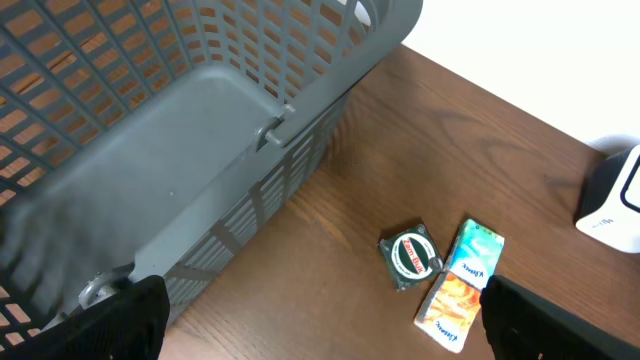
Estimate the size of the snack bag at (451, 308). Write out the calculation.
True size ≈ 7.3 cm
Edges: (435, 339), (465, 284)
Size in the image = √((465 - 435)² + (339 - 284)²) = 63 px
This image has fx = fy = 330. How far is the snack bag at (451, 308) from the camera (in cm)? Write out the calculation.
Distance from the camera = focal length × true size / size in the image = 330 × 7.3 / 63 = 38.2 cm
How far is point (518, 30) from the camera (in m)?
0.440
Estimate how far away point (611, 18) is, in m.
0.375
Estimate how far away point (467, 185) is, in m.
0.468
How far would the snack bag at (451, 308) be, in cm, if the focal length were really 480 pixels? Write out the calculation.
Distance from the camera = focal length × true size / size in the image = 480 × 7.3 / 63 = 55.6 cm
